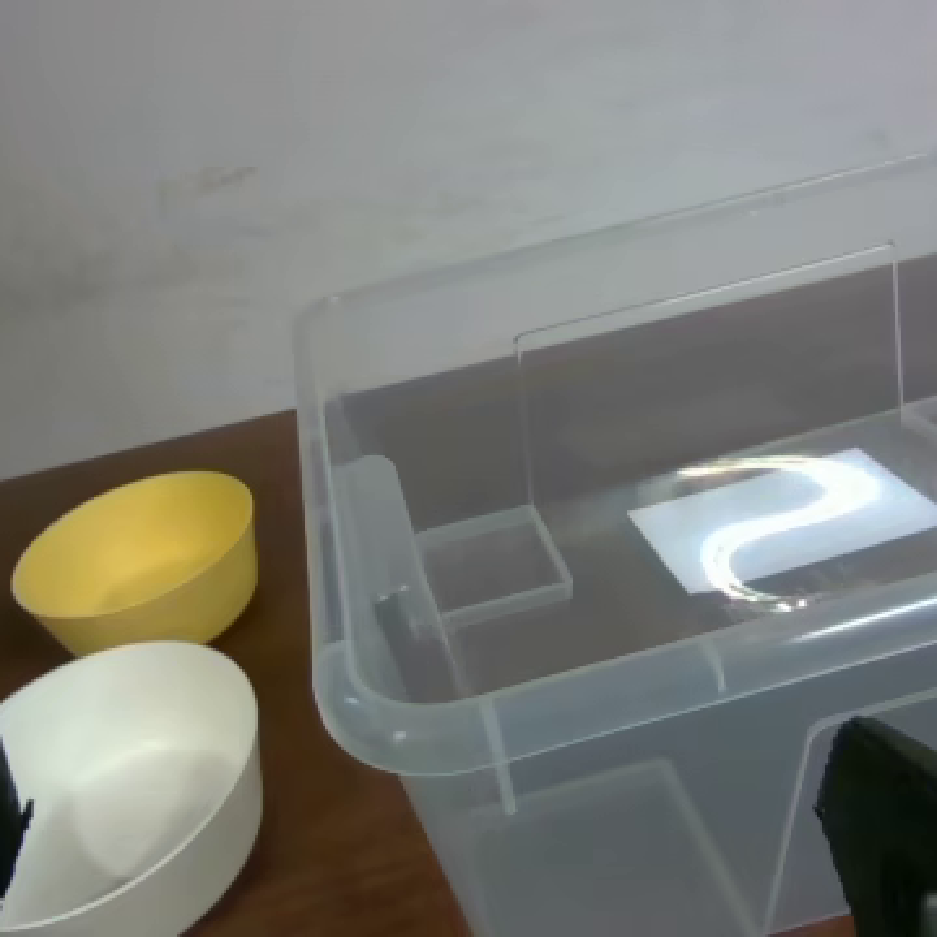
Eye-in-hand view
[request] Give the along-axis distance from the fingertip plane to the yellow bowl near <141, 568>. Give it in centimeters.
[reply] Around 30.7 centimeters forward.
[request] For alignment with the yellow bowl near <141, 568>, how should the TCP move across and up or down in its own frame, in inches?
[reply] It's 6.0 inches to the left and 6.7 inches down in the gripper's frame.
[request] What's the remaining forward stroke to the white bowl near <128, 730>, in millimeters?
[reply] It's 187 millimeters.
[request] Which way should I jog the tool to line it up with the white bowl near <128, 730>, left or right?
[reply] It's left for the white bowl near <128, 730>.
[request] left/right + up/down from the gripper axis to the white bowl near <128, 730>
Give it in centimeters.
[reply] To line the gripper up with the white bowl near <128, 730> in its own frame, it should move 12.1 centimeters to the left and 17.1 centimeters down.
